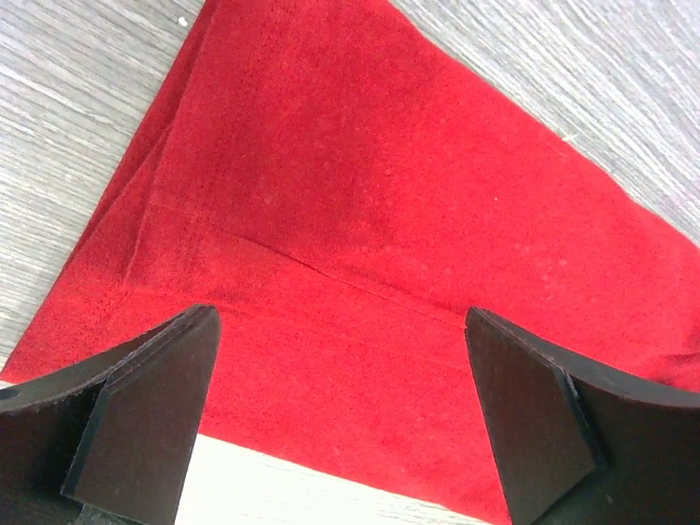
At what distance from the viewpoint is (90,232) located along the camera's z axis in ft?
0.568

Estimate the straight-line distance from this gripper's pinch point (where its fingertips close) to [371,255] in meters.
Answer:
0.068

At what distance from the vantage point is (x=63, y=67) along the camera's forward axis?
0.507 feet

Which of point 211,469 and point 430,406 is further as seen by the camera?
point 430,406

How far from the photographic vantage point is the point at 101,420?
0.257 feet

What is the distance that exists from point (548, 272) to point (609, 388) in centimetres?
19.0

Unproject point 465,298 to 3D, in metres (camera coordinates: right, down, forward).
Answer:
(0.063, 0.018, 0.238)

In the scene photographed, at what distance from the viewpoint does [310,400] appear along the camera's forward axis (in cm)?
23.0

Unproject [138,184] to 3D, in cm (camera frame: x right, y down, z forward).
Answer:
(-8.4, -3.2, 16.9)

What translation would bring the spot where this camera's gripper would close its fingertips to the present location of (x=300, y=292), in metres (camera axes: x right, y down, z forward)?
(-0.021, -0.005, 0.059)

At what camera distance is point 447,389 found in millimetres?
255

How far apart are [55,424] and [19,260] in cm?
13.7

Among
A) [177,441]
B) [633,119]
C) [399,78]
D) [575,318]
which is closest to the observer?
[177,441]

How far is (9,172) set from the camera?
159 mm

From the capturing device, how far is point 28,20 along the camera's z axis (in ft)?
0.484

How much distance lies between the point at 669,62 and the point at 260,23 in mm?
226

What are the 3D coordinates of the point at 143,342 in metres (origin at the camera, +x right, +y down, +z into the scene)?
(-0.051, 0.019, 0.106)

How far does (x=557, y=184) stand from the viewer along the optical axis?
234mm

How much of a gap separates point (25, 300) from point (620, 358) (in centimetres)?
34.5

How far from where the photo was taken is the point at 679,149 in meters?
0.261

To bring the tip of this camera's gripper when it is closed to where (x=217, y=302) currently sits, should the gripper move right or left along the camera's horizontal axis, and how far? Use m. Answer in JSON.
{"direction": "left", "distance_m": 0.059}

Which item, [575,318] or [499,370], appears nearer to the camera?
[499,370]

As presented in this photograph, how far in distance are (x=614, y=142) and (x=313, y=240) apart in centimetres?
18.3

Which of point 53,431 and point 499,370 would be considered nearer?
point 53,431

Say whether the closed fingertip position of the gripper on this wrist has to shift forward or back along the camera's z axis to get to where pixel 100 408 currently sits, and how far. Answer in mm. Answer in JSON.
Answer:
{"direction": "back", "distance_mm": 71}

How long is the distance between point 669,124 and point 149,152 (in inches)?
11.19

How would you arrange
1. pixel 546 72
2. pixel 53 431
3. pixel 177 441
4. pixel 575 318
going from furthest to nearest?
1. pixel 575 318
2. pixel 546 72
3. pixel 177 441
4. pixel 53 431
